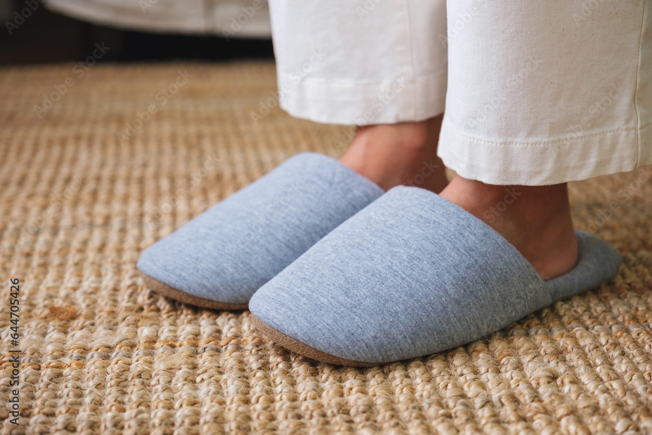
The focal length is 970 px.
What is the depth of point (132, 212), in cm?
90.5
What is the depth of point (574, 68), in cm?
59.3
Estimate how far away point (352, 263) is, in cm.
63.1
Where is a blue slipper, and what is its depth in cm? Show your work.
Position in the image: (411, 283)
Opposite edges: (249, 306), (617, 254)
Size in pixels = √((617 − 249)² + (306 − 254)²) = 372 px
Actual size ≈ 24.0 cm
Distance from the camera = focal length × actual size ÷ size in pixels = 970 × 24.0 ÷ 372 = 62.6 cm
